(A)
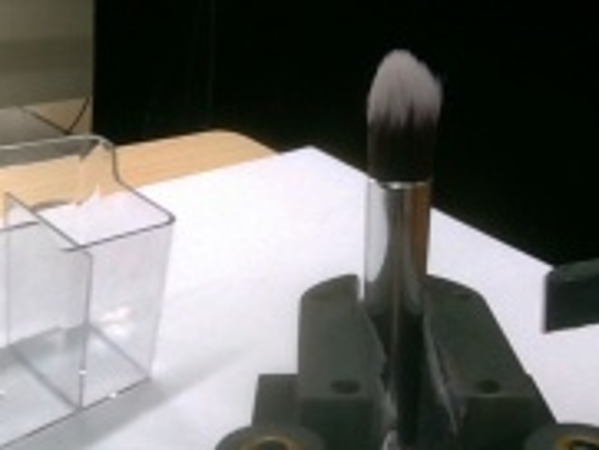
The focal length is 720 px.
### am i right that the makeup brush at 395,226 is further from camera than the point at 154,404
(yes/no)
No.

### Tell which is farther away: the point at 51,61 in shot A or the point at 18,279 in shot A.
The point at 51,61 in shot A.

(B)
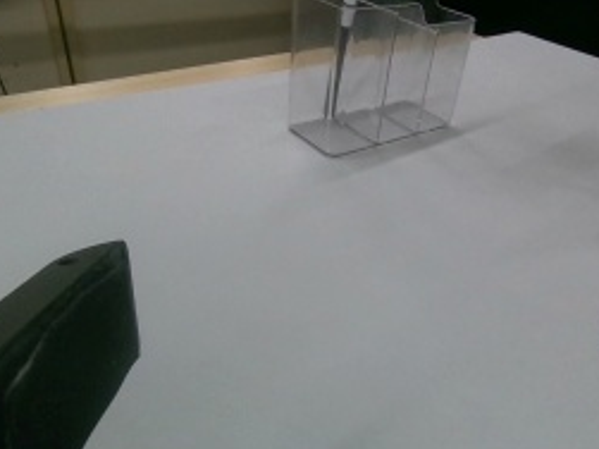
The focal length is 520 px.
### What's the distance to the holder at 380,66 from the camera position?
339mm.

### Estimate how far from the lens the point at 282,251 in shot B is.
276mm.

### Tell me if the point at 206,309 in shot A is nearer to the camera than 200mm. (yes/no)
No.

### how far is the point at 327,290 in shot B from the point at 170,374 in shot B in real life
84mm.

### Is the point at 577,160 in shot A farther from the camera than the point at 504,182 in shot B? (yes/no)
Yes.

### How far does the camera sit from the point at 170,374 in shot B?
208mm.

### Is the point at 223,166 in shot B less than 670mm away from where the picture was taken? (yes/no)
Yes.

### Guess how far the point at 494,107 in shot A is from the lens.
1091mm.

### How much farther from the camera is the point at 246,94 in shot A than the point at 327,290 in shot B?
1200mm.

